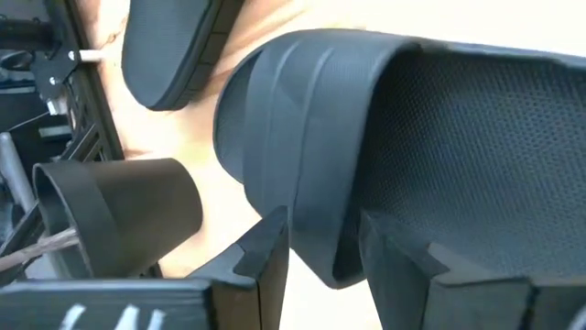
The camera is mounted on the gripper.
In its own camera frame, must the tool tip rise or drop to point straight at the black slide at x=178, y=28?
up

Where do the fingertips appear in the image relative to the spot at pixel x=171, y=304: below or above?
above

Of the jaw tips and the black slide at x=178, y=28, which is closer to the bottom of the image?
the jaw tips

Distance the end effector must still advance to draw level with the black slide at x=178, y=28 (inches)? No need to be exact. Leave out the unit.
4

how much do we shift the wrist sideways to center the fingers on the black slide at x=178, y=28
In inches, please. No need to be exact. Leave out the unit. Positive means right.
-3

